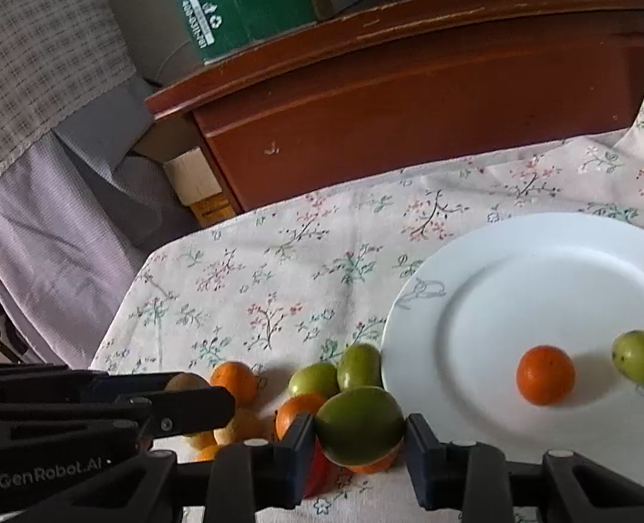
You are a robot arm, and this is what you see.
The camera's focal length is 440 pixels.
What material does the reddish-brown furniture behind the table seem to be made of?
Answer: Wood
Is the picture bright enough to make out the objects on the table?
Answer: Yes, bright enough
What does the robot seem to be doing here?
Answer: Moving fruit onto a plate
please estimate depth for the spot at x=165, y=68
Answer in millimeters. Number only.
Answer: 779
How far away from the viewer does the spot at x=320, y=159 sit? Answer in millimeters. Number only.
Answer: 410
